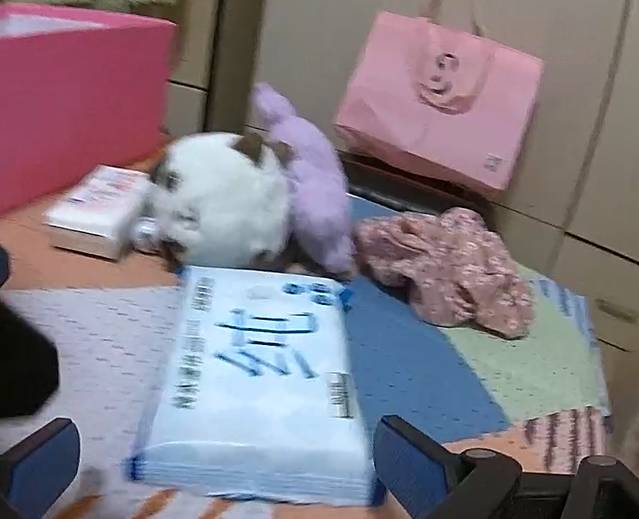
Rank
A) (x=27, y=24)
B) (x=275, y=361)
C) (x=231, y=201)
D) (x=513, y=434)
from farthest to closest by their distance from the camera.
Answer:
(x=27, y=24)
(x=231, y=201)
(x=513, y=434)
(x=275, y=361)

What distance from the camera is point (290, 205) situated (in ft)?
0.946

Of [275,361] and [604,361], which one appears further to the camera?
[604,361]

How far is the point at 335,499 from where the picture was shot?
17.2 cm

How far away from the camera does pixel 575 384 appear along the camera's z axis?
28.2 cm

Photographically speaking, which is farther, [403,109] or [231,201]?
[403,109]

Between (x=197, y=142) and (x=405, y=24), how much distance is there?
2.646ft

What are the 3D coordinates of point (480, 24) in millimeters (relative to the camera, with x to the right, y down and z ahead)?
(315, -440, 948)

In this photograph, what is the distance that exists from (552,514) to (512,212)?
1048 mm

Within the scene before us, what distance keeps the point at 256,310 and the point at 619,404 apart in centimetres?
109.6

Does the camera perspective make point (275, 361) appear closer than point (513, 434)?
Yes

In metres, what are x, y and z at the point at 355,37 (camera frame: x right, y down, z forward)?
(0.082, -0.438, 1.034)

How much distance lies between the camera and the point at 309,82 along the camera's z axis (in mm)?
1098

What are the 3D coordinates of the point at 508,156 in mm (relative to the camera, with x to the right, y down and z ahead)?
(319, -173, 878)

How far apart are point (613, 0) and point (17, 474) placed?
1.110m

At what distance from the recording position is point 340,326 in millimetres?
230

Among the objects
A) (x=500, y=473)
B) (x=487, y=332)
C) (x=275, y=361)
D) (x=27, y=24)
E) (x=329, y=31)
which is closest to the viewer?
(x=500, y=473)

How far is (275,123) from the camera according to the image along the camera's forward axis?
12.86 inches

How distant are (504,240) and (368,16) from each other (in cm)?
51.7

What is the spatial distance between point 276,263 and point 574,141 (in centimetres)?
87.9

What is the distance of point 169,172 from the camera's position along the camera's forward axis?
25.9 cm

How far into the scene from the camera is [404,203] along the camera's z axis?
0.909m

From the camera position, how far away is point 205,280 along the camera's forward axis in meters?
0.248
